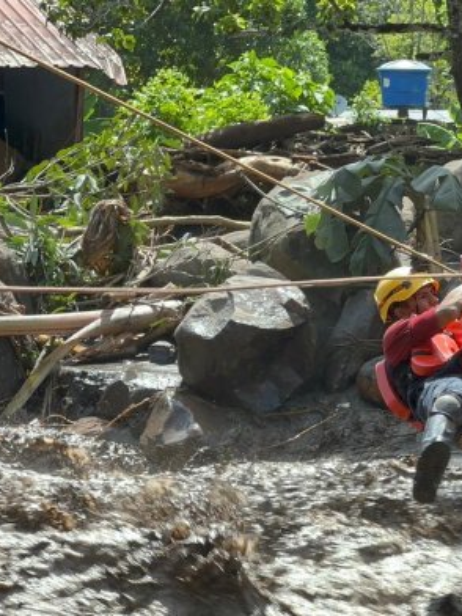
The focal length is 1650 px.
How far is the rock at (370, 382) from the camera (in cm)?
1105.5
